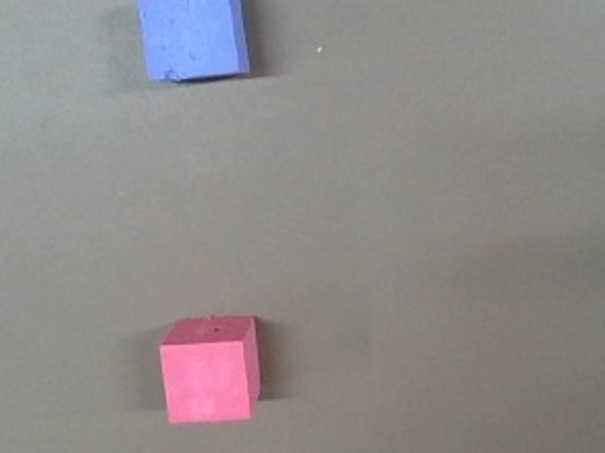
- What's the range from the camera to the point at 325,185?
- Approximately 23.8 inches
- Taking 50 inches as the threshold, is the point at 258,333 beyond it from the camera? Yes or no?
- No
- How far back from the lens is the point at 55,208?
- Approximately 24.4 inches
